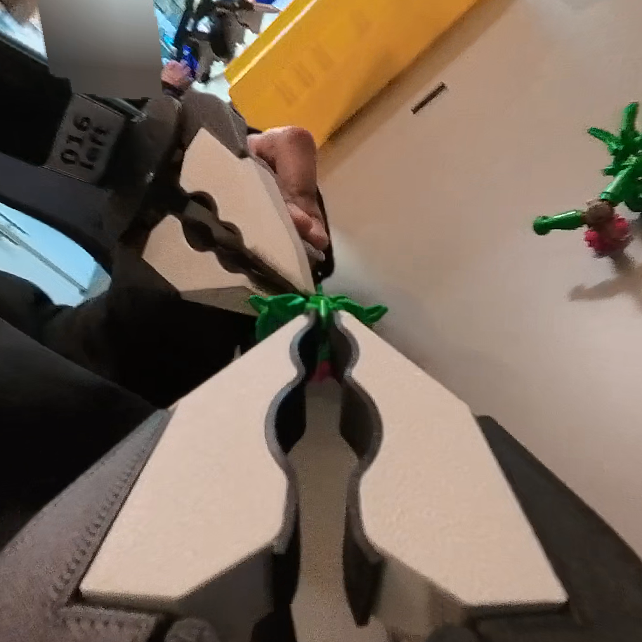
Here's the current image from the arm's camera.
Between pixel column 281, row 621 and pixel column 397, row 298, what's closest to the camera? pixel column 281, row 621
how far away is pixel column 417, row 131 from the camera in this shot 40.8 cm
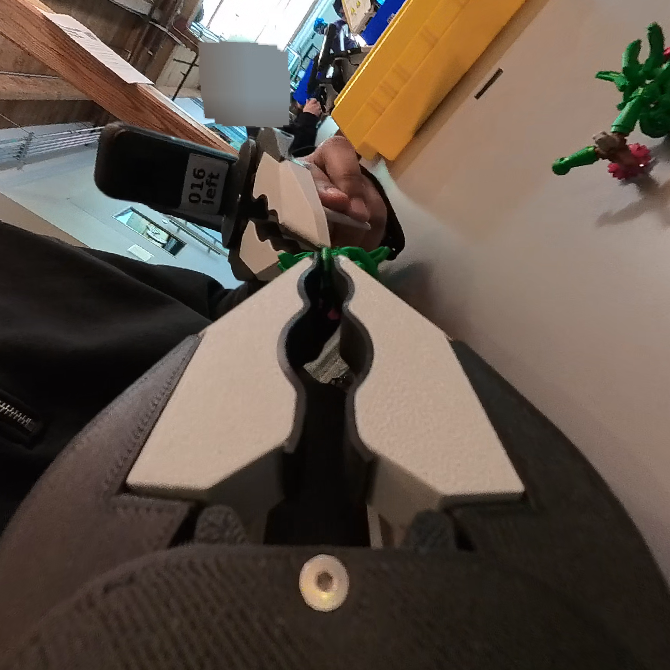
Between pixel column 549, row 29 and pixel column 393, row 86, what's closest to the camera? pixel column 549, row 29
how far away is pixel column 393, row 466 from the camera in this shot 7.0 cm
